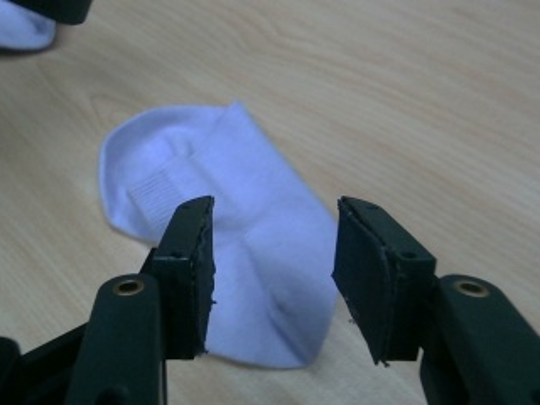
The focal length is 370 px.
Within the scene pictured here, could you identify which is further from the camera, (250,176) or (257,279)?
(250,176)

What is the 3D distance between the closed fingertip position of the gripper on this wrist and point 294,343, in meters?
0.050

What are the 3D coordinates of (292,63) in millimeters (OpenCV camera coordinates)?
(14, -86, 227)

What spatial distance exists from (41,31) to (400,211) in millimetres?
246

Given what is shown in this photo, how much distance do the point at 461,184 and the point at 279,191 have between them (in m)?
0.090

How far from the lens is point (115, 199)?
6.37 inches

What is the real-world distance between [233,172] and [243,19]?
0.463 ft

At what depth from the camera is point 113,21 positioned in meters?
0.246

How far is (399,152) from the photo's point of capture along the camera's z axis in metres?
0.191

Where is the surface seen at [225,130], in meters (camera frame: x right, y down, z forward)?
(-0.022, -0.034, 0.175)

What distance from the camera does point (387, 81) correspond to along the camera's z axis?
22.1 cm

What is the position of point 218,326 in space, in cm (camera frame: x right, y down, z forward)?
(-1.9, 4.6, 13.6)

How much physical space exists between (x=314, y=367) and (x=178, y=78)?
0.172m

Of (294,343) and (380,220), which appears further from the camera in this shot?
(294,343)

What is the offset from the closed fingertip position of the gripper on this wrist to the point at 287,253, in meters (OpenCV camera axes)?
(0.006, 0.015, 0.040)

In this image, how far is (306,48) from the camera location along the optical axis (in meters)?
0.236

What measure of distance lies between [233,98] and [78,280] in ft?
0.411

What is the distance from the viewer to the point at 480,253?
0.532ft

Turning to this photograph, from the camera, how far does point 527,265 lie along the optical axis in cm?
16.0

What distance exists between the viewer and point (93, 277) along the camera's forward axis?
0.147 metres

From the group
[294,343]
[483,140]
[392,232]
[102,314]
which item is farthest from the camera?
[483,140]

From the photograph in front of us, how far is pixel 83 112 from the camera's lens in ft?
0.650

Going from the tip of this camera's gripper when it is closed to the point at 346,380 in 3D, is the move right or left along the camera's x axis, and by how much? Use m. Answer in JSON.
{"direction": "right", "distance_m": 0.026}

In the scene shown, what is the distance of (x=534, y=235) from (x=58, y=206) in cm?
21.5

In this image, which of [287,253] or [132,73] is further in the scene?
[132,73]

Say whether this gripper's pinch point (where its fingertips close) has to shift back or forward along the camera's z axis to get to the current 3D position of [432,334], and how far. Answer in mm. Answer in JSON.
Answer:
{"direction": "back", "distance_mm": 41}

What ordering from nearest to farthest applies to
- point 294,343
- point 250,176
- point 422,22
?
point 294,343, point 250,176, point 422,22
